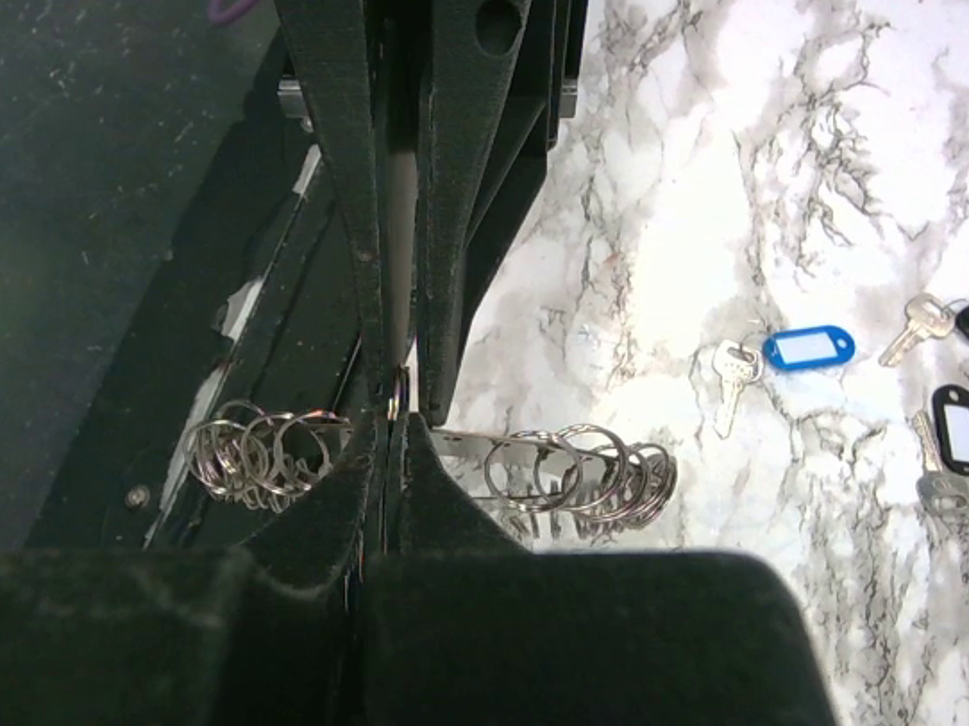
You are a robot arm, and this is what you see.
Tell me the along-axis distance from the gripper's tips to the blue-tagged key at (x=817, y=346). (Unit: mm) The along-axis distance from the fingertips to the blue-tagged key at (x=817, y=346) works out to 154 millimetres.
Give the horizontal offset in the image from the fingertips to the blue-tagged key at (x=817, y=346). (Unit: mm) Relative to the jaws, the side-to-side position of the blue-tagged key at (x=817, y=346) is 219 millimetres to the right.
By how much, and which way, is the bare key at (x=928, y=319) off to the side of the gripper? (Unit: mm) Laterally, the bare key at (x=928, y=319) lies away from the gripper tips by 284 millimetres to the right.
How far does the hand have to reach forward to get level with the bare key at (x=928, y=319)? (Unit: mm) Counting only the direction the gripper points, the bare key at (x=928, y=319) is ahead of the jaw tips by 169 millimetres.
